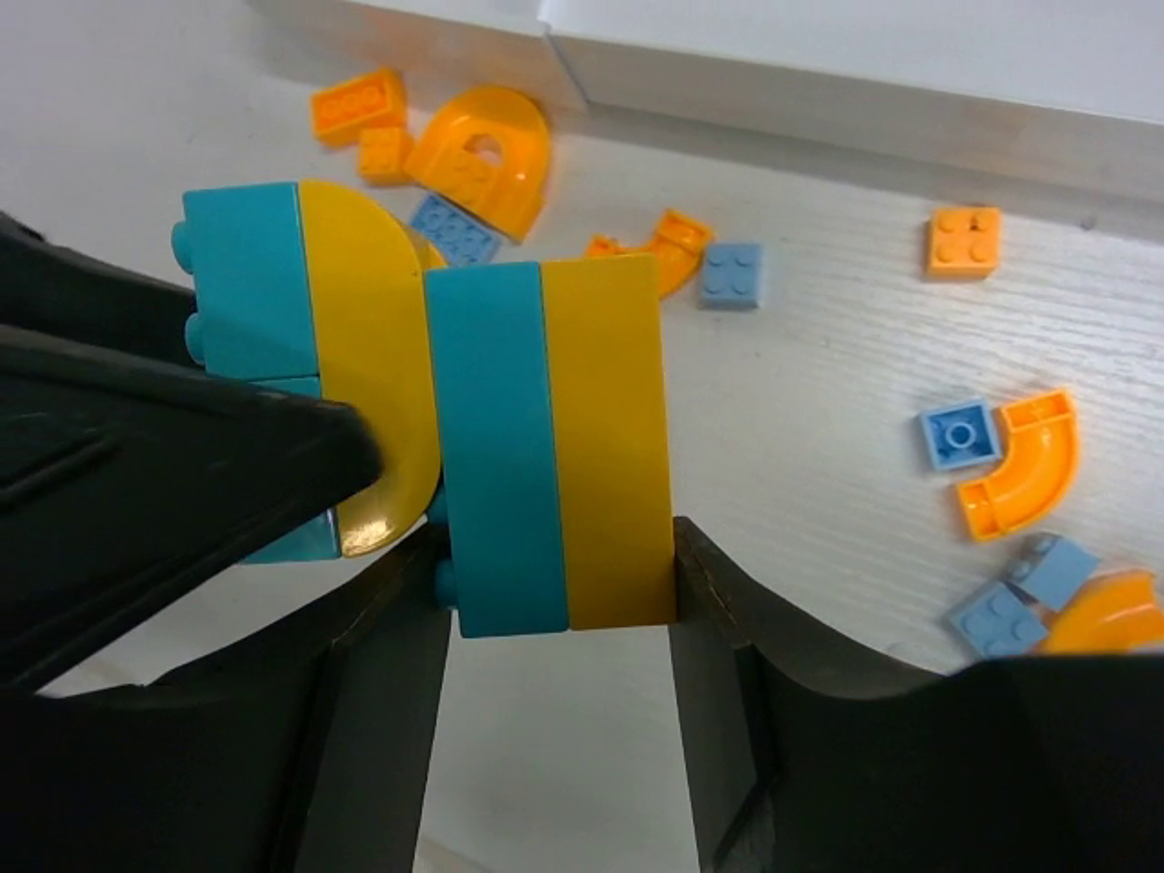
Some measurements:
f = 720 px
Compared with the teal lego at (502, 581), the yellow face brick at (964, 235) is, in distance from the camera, farther.
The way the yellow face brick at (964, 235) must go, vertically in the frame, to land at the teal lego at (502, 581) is down.
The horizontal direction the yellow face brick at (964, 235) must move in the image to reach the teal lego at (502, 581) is left.
